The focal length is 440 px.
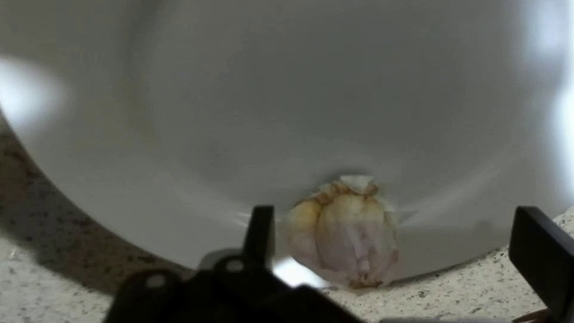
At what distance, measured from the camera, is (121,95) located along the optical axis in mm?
144

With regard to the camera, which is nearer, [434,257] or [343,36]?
[343,36]

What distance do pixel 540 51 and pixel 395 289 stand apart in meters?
0.180

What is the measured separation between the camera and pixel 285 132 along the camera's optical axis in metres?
0.168

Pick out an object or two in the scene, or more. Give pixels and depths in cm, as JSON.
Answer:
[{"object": "garlic", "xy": [347, 238], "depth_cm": 17.7}, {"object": "white plate", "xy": [341, 77], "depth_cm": 15.1}]

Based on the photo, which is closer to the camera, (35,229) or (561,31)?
(561,31)

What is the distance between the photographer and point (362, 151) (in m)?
0.178

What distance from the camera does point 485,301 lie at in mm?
297

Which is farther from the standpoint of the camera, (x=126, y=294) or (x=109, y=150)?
(x=109, y=150)

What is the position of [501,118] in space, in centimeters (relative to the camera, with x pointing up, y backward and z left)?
(1.6, -16.6, -8.3)

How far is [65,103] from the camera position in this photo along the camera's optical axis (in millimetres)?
140

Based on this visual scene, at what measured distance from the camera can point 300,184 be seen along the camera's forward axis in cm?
19.0

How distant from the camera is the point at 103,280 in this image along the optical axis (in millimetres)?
253

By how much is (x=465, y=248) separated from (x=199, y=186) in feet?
0.429

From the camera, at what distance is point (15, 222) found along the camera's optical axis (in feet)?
0.691

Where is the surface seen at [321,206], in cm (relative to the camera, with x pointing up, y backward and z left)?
(-1.9, -18.9, -1.5)

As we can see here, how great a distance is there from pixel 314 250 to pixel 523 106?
3.90 inches

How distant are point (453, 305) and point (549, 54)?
21.0 centimetres
